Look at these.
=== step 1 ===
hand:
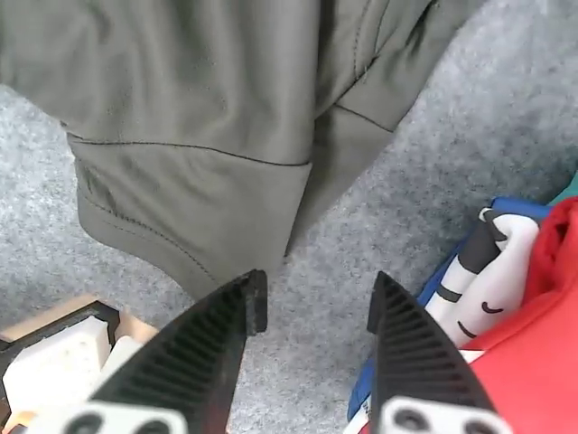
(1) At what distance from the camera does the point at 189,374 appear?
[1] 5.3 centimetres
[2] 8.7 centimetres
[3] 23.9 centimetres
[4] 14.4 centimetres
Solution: [2] 8.7 centimetres
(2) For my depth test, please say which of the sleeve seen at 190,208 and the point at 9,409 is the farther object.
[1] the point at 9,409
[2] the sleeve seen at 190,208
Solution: [1] the point at 9,409
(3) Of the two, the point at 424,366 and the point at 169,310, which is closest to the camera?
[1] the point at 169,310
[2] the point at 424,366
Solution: [2] the point at 424,366
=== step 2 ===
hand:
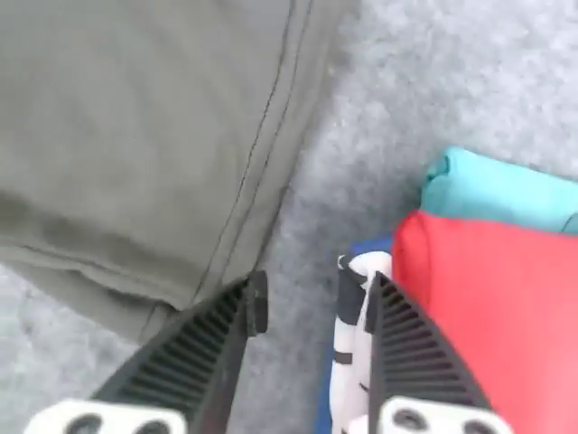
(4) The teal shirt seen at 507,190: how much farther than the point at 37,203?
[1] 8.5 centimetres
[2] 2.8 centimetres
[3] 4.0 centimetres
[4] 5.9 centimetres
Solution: [2] 2.8 centimetres
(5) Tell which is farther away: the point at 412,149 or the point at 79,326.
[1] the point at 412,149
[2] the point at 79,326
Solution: [1] the point at 412,149
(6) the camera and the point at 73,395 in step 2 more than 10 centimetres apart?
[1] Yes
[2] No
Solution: [1] Yes
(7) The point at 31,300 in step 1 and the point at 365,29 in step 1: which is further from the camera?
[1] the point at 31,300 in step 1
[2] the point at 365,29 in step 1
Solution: [1] the point at 31,300 in step 1
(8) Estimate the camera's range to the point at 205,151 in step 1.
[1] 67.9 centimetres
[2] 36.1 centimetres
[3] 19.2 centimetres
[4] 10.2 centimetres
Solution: [3] 19.2 centimetres
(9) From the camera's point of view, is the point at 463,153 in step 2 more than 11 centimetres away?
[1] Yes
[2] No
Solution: [1] Yes
